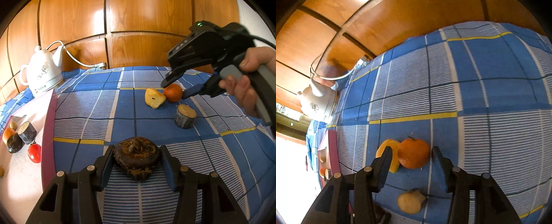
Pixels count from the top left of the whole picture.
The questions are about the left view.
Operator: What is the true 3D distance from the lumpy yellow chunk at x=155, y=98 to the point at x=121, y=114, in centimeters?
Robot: 6.4 centimeters
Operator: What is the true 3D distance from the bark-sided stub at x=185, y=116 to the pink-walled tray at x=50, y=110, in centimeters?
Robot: 22.6 centimeters
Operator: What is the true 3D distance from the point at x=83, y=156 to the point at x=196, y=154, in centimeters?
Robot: 14.0 centimeters
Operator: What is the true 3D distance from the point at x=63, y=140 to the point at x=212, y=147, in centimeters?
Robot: 21.5 centimeters
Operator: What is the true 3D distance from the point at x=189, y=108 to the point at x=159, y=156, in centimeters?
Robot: 9.9 centimeters
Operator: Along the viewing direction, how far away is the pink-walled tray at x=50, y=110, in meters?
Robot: 0.144 meters
